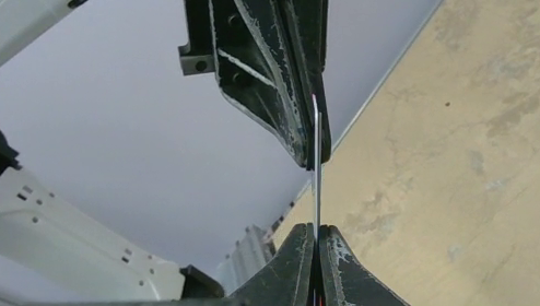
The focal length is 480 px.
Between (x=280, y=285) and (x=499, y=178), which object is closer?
(x=280, y=285)

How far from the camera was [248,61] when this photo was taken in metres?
0.229

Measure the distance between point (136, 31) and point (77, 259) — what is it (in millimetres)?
369

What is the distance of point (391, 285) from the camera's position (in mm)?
448

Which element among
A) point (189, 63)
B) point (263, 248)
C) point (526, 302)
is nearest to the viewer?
point (189, 63)

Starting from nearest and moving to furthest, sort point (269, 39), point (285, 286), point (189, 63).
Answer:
point (285, 286) < point (269, 39) < point (189, 63)

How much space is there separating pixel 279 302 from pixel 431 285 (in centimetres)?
36.2

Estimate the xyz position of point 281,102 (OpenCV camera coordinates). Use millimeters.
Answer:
(5, -21, 202)

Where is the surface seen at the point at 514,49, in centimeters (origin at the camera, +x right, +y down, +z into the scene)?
(25.9, -11.0, 47.7)

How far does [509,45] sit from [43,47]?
1.971 feet

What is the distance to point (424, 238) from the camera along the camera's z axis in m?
0.442

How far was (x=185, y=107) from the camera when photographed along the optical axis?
0.745m

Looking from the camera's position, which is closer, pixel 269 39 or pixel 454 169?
pixel 269 39

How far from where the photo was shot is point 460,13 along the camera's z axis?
0.616 metres

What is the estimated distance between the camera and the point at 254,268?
2.376 ft

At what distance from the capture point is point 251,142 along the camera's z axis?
2.556 feet

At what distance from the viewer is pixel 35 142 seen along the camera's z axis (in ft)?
2.361

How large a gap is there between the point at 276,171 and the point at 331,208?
0.624ft

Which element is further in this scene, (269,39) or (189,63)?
(189,63)

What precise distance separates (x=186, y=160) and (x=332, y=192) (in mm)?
250

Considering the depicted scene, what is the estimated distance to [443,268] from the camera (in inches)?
15.81

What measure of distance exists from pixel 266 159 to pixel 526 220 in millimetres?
488

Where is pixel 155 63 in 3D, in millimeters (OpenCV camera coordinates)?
(-167, -132, 728)
